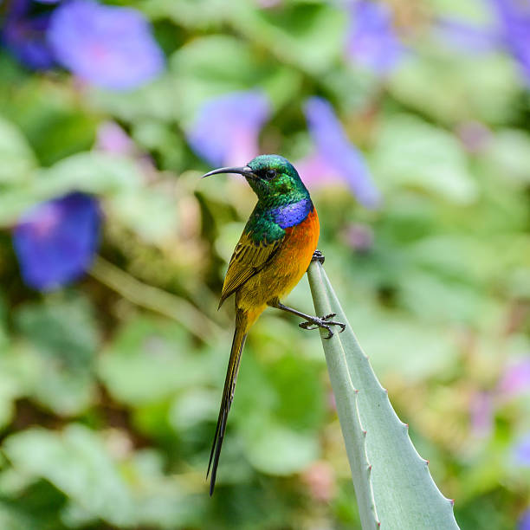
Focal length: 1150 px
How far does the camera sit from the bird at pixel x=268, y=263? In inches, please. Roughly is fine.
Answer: Approximately 18 in
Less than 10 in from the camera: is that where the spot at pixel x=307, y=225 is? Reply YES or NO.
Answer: NO
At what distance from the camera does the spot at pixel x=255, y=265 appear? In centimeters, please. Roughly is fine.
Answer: Approximately 46 cm
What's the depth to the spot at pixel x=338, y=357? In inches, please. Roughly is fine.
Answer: Approximately 17 in
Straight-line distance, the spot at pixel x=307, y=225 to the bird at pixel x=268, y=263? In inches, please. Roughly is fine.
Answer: Approximately 1 in
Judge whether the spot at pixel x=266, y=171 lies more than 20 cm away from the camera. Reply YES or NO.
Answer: YES
